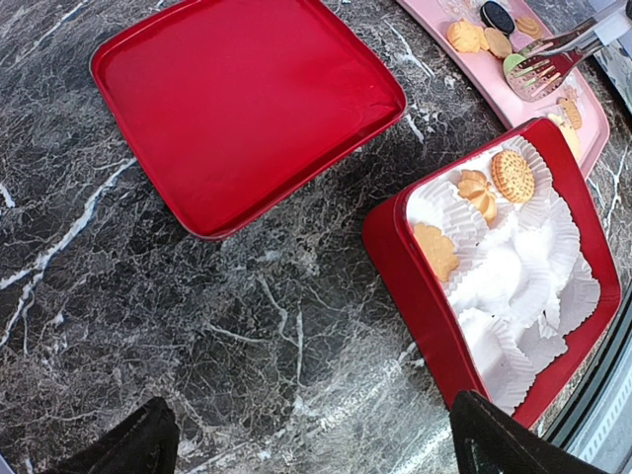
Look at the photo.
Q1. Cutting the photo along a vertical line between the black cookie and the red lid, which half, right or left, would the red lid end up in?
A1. Left.

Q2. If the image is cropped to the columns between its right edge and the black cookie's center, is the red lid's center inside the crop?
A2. No.

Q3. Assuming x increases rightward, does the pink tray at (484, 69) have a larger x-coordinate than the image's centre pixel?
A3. Yes.

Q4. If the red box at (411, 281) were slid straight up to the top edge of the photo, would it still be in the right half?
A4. Yes.

